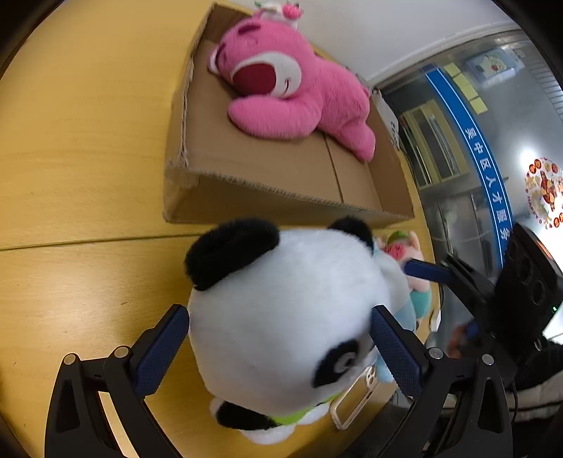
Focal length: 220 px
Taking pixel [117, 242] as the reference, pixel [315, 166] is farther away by 7.3 inches.
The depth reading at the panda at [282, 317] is 3.8 inches.
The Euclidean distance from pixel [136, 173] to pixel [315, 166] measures 10.6 inches.
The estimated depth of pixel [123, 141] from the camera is 6.6 inches.
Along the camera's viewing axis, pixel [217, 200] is 6.3 inches out.
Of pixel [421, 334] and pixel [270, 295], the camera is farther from pixel [421, 334].
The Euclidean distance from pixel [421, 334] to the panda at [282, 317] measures 27.7 inches.
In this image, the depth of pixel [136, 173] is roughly 6.9 inches.
